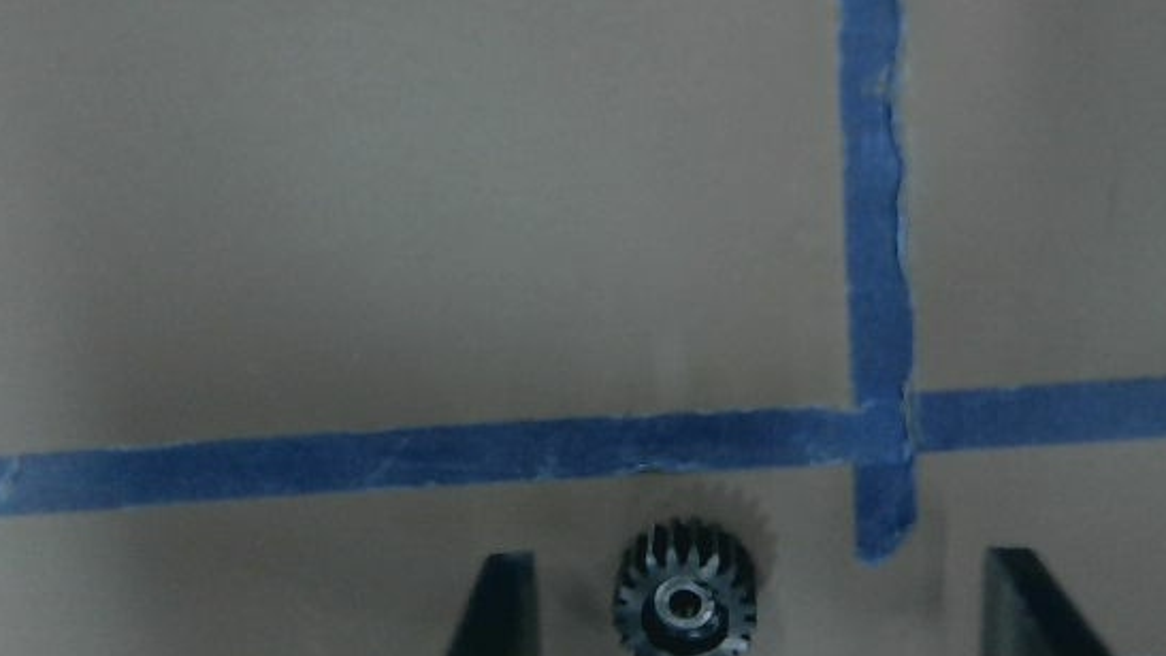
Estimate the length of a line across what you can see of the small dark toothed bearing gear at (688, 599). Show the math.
Real span ≈ 2.2 cm
Endpoints: (614, 599), (755, 599)
Span in the image = 755 − 614 = 141 px
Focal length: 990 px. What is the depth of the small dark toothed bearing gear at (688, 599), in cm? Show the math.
Depth = focal length × real span ÷ span in the image = 990 × 2.2 ÷ 141 = 15.4 cm
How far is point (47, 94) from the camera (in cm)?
14.7
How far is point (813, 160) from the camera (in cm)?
14.7
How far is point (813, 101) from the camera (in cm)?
14.6
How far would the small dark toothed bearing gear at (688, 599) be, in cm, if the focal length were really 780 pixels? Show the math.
Depth = focal length × real span ÷ span in the image = 780 × 2.2 ÷ 141 = 12.2 cm
